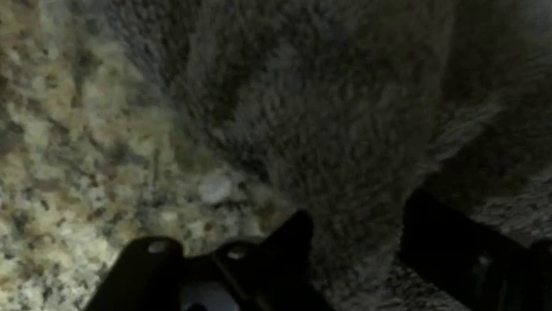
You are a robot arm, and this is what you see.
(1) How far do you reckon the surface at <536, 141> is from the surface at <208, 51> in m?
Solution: 0.098 m
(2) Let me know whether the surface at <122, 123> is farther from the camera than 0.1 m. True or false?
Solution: true
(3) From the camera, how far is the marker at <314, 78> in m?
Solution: I can't spot any marker.
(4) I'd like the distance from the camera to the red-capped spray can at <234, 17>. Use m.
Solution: I can't see the red-capped spray can here.
